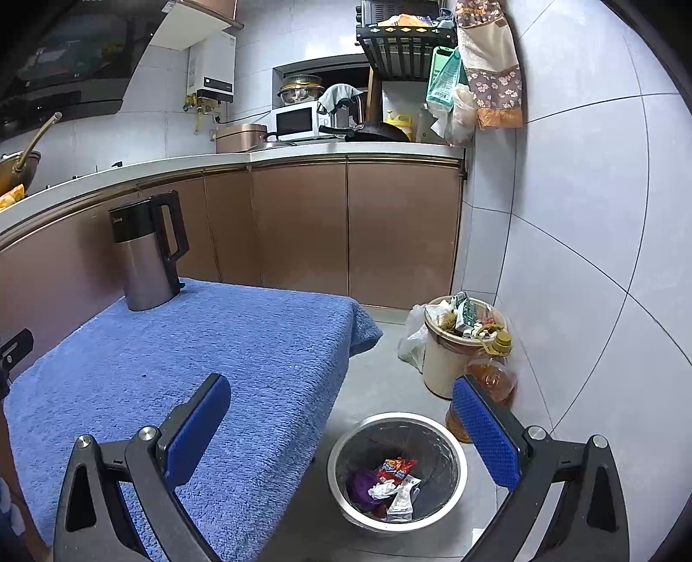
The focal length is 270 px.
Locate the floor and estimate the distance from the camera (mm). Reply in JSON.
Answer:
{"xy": [381, 393], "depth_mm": 879}

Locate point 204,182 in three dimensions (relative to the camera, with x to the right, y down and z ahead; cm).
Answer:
(-50.2, -43.0, 80.8)

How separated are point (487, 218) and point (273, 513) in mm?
913

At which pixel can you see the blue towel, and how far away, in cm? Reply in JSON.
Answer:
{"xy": [243, 346], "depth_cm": 37.7}

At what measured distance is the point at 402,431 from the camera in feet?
1.618

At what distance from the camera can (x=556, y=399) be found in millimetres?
372

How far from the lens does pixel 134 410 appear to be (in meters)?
0.244

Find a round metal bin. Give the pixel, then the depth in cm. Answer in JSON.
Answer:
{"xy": [397, 471], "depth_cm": 47.3}

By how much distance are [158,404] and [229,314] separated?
0.229 meters

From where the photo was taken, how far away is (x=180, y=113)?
1.058m

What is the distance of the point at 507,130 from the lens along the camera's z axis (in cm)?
58.8

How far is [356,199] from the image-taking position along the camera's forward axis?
101.6 centimetres

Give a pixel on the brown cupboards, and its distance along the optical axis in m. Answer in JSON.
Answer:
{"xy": [341, 226], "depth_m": 1.086}

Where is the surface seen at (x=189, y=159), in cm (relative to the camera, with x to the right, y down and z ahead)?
(-51.2, -47.4, 69.5)

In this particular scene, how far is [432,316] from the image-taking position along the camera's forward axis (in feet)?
2.607

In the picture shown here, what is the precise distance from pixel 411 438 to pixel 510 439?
506 millimetres

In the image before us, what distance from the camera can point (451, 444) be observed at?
41.8 centimetres

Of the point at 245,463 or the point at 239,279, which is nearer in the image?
the point at 245,463

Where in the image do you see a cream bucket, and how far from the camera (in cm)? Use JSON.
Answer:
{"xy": [446, 359], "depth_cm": 74.9}

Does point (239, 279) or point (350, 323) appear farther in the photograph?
point (239, 279)

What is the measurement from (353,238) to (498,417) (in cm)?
106.6

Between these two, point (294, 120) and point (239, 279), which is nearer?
point (239, 279)
